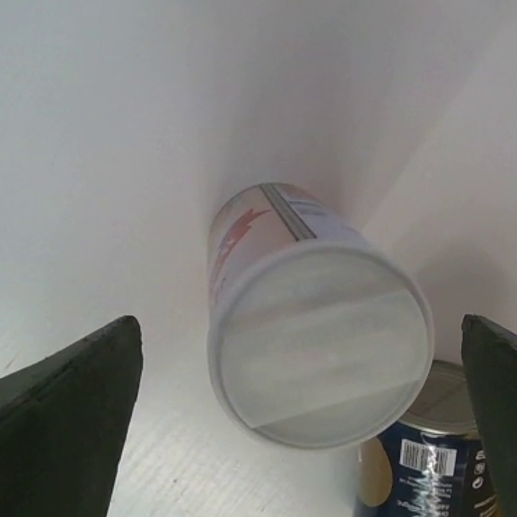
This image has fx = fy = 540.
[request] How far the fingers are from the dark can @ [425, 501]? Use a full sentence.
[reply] The dark can @ [425, 501] is located 140 millimeters from the end effector's fingertips.
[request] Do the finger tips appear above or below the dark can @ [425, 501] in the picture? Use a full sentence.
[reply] In the picture, the finger tips are above the dark can @ [425, 501].
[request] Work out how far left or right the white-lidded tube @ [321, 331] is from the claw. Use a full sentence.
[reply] Taken left-right from the claw, the white-lidded tube @ [321, 331] is located 6 millimeters to the right.
